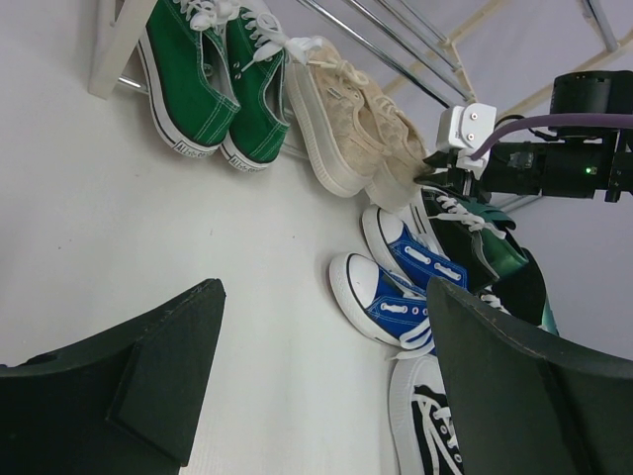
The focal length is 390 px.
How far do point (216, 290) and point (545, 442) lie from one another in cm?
10.8

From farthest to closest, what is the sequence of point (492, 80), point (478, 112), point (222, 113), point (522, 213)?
point (522, 213), point (492, 80), point (478, 112), point (222, 113)

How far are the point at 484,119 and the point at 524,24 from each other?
0.408 meters

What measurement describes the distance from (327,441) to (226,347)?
145 mm

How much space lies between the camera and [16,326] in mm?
254

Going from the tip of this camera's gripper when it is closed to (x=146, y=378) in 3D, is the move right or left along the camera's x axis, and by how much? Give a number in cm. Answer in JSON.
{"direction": "left", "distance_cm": 4.1}

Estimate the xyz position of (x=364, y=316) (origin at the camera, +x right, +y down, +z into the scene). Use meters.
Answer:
(0.051, 0.093, 0.460)

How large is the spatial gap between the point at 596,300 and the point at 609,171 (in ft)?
1.939

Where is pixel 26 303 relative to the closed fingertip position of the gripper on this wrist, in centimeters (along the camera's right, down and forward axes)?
(-20.4, 2.6, 11.4)

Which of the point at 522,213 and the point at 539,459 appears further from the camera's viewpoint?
the point at 522,213

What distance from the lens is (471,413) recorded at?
0.339 ft

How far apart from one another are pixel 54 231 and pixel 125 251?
5.2cm

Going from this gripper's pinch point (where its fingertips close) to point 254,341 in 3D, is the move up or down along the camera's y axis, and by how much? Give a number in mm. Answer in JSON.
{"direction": "down", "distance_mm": 82}

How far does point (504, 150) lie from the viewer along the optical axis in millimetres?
411

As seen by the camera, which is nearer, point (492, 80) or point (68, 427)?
point (68, 427)

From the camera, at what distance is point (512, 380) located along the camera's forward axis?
8.0 centimetres

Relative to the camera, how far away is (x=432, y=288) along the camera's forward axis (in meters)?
0.142

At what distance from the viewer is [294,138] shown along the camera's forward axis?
1.738ft

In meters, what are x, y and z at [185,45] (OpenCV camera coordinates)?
(-0.125, -0.177, 0.350)

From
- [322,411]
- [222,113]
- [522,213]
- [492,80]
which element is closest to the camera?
[222,113]

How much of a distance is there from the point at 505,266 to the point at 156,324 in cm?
73.9

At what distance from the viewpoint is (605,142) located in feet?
1.199

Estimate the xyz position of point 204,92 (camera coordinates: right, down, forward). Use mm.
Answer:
(-102, -126, 334)

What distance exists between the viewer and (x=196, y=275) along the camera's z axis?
359 mm

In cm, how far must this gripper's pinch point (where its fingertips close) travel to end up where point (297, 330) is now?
27.9

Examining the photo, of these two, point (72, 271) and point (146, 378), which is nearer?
point (146, 378)

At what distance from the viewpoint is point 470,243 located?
2.125ft
